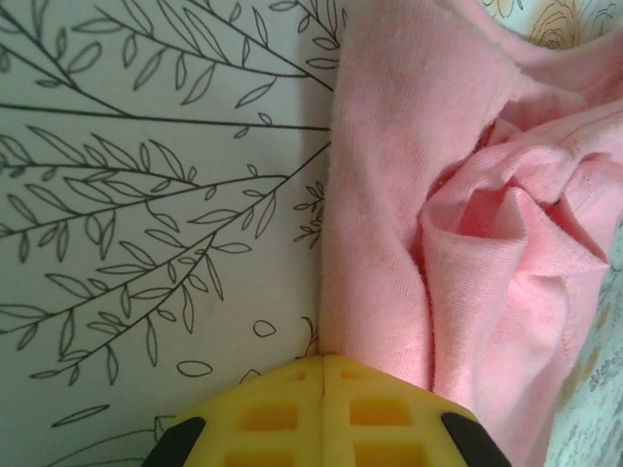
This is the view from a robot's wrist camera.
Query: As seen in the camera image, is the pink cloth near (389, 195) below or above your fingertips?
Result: above
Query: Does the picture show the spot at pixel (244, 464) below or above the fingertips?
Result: below
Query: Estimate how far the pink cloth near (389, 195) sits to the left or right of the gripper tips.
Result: right 1.3 centimetres
